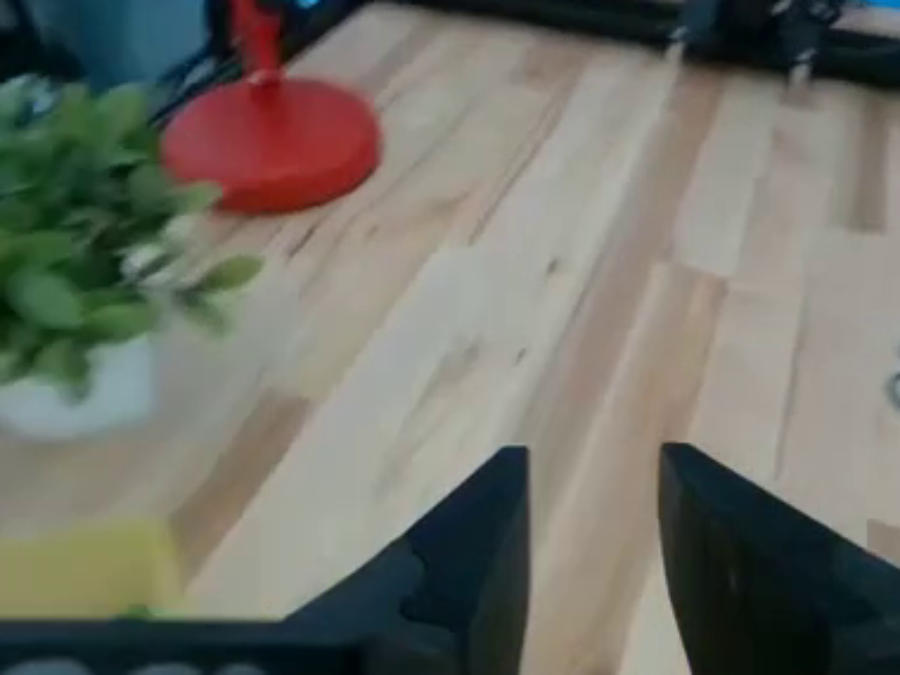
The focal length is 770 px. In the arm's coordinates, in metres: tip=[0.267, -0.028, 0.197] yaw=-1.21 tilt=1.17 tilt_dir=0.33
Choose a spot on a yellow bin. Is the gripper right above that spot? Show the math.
Yellow bin: at (95, 571)
Spot straight below the gripper: below the image
Offset right in the image ≈ -0.151 m
Offset up in the image ≈ 0.074 m
Image right, in the arm's axes = (cos(yaw), sin(yaw)) = (cos(-1.21), sin(-1.21)) = (0.353, -0.936)
Image up, in the arm's axes = (-sin(yaw), cos(yaw)) = (0.936, 0.353)
Move = offset right × image right + offset up × image up = -0.151 × (0.353, -0.936) + 0.074 × (0.936, 0.353) = (0.016, 0.167) m
Target = tip + move = (0.267, -0.028) + (0.016, 0.167) = (0.283, 0.139) m
Length of the move = √(0.016² + 0.167²) = 0.168 m
Lined up (within 0.02 m)? 0.168 ≥ 0.02, so no
